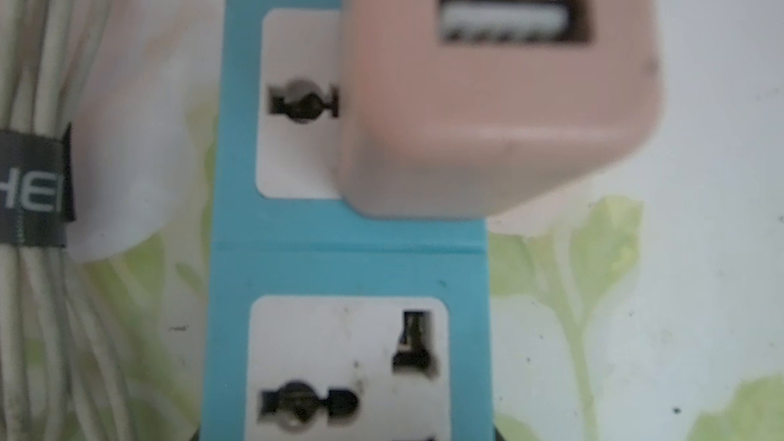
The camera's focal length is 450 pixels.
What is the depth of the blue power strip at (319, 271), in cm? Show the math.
Actual size ≈ 4.8 cm
Edges: (210, 271), (487, 271)
Apparent size = 487 − 210 = 277 px
Distance = focal length × actual size ÷ apparent size = 450 × 4.8 ÷ 277 = 7.8 cm
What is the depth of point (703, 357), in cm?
11.3
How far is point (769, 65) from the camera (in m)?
0.122
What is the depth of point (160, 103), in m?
0.114
